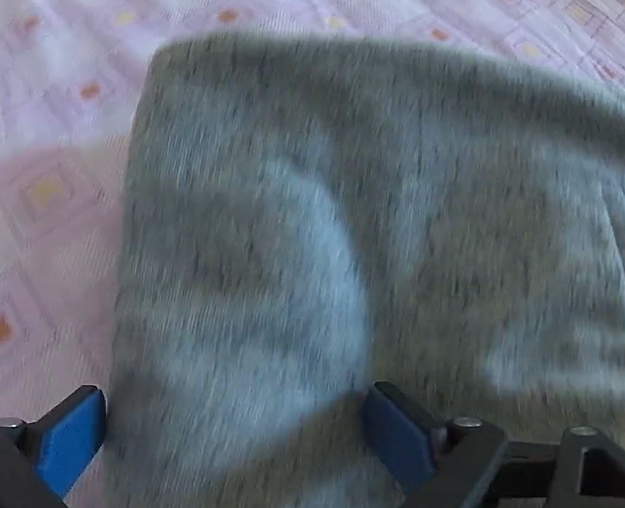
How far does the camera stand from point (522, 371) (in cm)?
14.7

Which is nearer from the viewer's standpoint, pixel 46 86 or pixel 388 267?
pixel 388 267

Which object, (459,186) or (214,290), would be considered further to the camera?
(459,186)

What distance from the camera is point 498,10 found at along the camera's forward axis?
0.295m

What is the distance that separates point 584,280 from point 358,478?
3.66 inches

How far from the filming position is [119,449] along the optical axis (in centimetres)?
13.2

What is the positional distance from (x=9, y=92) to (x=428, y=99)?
0.201 m

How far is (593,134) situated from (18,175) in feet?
0.755

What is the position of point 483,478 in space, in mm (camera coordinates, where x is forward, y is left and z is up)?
(80, -29, -36)

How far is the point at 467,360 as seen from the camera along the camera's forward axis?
14.9cm

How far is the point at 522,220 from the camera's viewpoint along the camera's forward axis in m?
0.164

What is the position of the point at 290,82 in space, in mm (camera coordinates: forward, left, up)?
(169, 6, 56)

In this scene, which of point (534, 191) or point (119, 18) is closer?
point (534, 191)

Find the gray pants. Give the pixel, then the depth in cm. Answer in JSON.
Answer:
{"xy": [410, 233], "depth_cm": 16.2}

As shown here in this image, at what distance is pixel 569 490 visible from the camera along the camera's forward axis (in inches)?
2.85

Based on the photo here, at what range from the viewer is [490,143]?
0.562 feet

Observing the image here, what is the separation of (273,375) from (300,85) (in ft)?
0.299

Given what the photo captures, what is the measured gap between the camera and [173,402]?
133 millimetres
